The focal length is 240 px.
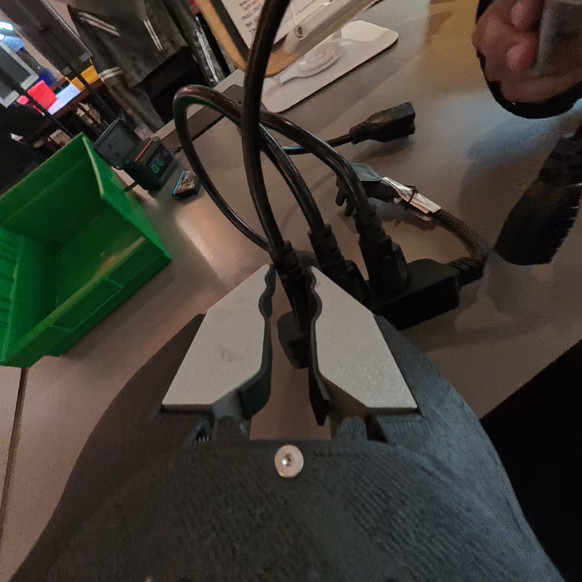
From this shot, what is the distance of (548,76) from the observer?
6.05 inches

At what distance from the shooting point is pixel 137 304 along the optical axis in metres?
0.305

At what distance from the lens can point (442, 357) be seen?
16.3 cm

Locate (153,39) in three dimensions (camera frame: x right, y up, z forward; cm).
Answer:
(-74.8, 137.3, 133.2)

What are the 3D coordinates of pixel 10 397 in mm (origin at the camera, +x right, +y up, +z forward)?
(-352, -134, 306)

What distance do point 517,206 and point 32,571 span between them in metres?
0.223

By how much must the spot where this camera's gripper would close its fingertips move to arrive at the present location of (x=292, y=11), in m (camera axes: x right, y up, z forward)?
(0.002, 0.307, 0.129)

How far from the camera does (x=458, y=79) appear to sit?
0.934ft

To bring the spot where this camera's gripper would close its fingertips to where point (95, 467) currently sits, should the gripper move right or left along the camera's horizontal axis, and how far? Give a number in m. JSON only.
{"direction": "left", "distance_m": 0.042}

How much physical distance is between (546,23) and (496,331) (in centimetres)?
16.3

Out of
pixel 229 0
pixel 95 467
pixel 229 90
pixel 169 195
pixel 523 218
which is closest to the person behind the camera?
pixel 95 467

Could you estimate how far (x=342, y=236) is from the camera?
23.9 cm

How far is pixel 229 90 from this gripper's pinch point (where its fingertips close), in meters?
0.582

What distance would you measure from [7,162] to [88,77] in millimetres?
701

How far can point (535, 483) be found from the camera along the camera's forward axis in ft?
0.605

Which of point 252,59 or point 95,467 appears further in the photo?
point 252,59

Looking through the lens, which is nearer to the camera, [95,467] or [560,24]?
[95,467]

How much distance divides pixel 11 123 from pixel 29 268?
1745mm

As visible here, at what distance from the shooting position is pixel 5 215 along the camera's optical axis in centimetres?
39.4

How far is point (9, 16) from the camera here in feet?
3.593

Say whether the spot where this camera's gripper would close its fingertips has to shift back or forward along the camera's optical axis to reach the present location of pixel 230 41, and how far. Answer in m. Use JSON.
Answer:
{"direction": "forward", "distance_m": 0.129}

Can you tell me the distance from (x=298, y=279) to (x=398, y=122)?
0.222 meters

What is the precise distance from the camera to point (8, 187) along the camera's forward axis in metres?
1.513

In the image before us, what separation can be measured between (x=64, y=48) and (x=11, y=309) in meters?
1.698

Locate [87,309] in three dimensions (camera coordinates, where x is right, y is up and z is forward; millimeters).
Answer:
(-232, -22, 278)

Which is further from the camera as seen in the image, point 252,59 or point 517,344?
point 517,344

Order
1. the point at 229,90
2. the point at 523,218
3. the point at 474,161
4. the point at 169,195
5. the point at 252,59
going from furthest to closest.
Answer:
1. the point at 229,90
2. the point at 169,195
3. the point at 474,161
4. the point at 523,218
5. the point at 252,59
